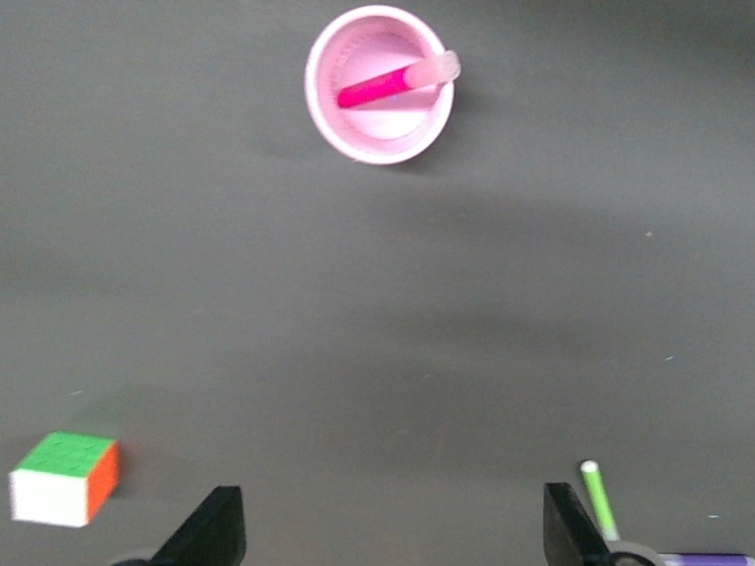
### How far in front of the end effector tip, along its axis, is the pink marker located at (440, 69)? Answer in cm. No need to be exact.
approx. 15 centimetres

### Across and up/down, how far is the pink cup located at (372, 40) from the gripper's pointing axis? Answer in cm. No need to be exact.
left: 3 centimetres; up: 25 centimetres

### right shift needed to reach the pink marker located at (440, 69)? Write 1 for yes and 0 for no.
1

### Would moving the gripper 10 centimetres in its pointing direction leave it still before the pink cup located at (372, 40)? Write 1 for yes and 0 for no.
1

